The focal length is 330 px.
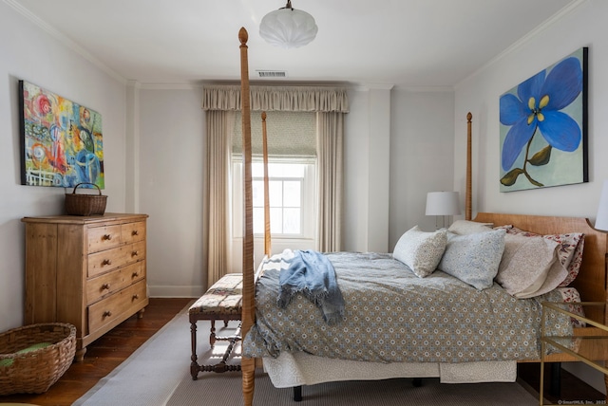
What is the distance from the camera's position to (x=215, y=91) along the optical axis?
4.00 meters

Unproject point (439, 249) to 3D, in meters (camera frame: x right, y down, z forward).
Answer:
(0.97, 0.33, 2.39)

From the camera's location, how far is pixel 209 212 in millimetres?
4031

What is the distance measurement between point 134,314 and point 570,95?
4247 millimetres

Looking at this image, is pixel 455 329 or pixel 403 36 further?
pixel 403 36

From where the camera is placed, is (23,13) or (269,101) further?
(269,101)

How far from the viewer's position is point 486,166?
11.3 ft

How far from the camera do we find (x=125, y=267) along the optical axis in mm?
3062

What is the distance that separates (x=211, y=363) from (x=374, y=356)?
1.30 metres

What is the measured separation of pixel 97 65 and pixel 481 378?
4.32 m

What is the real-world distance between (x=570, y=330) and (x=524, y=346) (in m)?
0.28

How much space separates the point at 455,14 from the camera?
2547 mm

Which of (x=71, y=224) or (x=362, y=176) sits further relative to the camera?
(x=362, y=176)

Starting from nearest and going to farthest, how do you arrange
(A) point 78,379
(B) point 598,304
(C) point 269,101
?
(B) point 598,304, (A) point 78,379, (C) point 269,101

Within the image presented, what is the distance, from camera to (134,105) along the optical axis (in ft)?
13.3

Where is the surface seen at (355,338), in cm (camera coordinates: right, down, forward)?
(29, 76, 186)

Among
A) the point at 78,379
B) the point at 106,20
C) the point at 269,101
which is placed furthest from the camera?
the point at 269,101

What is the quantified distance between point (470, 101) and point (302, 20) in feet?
8.30

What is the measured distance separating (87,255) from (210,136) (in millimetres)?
2020

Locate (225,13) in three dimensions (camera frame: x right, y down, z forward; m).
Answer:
(-0.60, -1.45, 2.55)

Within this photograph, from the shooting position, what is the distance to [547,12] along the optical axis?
250 centimetres

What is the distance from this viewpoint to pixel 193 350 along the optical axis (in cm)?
225

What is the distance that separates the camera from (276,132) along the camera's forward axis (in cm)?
407
